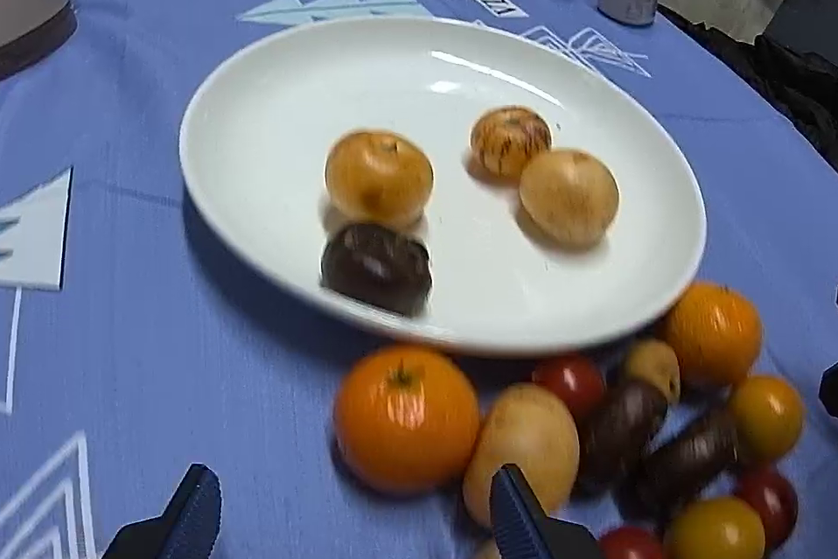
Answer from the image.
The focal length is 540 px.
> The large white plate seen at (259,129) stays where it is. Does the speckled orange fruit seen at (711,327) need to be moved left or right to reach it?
Left
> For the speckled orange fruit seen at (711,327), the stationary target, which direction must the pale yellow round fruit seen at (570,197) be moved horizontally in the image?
Right
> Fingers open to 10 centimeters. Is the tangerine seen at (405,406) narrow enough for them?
Yes
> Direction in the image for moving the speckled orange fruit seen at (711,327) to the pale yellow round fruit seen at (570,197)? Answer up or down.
Up
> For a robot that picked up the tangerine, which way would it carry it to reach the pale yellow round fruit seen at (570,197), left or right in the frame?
Right
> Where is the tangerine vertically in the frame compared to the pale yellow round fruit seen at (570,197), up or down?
Down
